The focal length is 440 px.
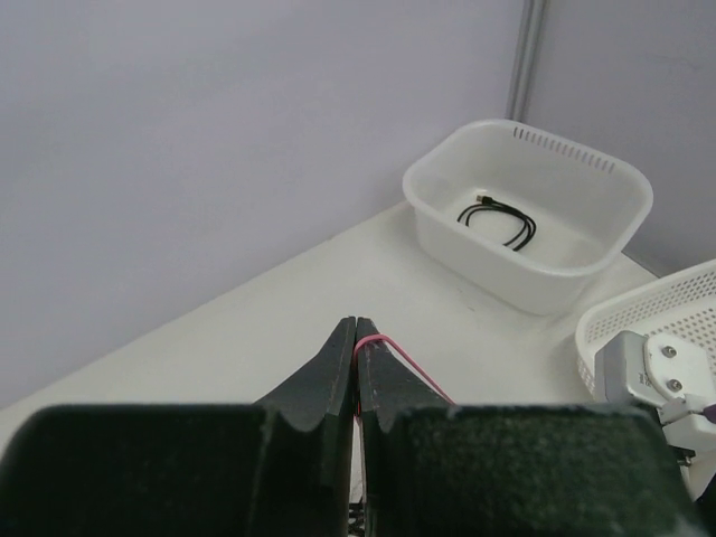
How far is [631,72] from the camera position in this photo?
26.85 inches

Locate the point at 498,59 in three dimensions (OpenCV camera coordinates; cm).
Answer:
(25.6, -40.0, 80.8)

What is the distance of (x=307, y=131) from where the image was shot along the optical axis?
2.236 feet

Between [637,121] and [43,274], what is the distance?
0.930 meters

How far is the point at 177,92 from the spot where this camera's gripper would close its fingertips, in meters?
0.514

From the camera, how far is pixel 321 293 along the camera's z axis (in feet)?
2.576

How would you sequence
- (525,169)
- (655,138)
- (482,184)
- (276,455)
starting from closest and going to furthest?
1. (276,455)
2. (655,138)
3. (525,169)
4. (482,184)

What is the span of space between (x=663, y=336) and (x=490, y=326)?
1.627 feet

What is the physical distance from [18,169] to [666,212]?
0.945m

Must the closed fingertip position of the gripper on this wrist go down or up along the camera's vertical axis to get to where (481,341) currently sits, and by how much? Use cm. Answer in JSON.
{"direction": "down", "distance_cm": 8.8}

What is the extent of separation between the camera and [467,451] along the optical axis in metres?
0.032

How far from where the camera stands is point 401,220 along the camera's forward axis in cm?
87.6

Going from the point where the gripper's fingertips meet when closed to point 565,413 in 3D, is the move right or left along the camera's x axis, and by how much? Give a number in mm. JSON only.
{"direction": "right", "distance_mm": 17}

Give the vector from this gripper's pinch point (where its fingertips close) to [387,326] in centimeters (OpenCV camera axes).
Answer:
(4.6, 6.5, 56.8)

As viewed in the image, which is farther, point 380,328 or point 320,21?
point 380,328

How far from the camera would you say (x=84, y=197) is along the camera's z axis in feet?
1.839

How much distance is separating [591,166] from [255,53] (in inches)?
22.05

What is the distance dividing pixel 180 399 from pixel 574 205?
75.2 centimetres

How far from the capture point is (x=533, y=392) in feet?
2.080

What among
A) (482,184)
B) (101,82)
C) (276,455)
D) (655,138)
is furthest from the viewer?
(482,184)

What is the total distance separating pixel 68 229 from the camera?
575 mm

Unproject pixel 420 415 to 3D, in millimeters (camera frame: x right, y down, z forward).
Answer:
(5, 11, 33)

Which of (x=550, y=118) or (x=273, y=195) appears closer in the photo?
(x=273, y=195)

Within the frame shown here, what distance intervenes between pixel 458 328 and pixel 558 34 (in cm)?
53.9

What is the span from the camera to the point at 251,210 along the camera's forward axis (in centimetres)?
72.2

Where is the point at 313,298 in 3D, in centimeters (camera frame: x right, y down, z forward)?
(-8.3, 4.0, 78.0)

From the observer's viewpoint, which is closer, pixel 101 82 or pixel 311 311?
pixel 101 82
